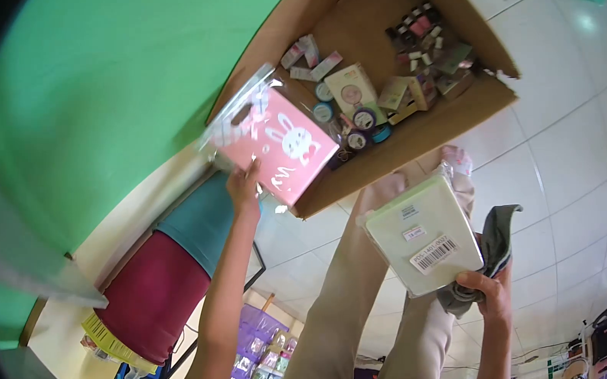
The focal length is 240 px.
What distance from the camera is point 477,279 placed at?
180 millimetres

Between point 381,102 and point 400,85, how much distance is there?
0.202 feet

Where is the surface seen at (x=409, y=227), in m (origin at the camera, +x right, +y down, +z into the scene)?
(0.100, 0.036, 0.206)

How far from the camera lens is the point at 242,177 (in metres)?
0.399

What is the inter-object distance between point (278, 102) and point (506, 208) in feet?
1.266

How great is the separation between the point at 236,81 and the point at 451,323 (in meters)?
0.611

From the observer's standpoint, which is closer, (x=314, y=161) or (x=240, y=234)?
(x=240, y=234)

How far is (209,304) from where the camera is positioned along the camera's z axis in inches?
10.99

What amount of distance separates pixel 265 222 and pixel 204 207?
1.391ft

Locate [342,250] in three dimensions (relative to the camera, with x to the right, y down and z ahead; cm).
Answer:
(7.5, 11.8, 44.0)

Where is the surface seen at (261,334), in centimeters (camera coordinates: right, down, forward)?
(-29.0, 90.5, 126.8)

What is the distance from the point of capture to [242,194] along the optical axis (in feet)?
1.263

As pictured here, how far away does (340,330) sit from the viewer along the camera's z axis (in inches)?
13.17

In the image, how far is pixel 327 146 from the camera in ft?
1.432

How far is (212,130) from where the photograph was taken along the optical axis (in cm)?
37.9

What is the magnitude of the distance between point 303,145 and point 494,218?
33.1 centimetres

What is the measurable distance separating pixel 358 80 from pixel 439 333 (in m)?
0.510

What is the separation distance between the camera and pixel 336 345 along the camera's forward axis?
0.319m

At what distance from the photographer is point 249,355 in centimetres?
118.6
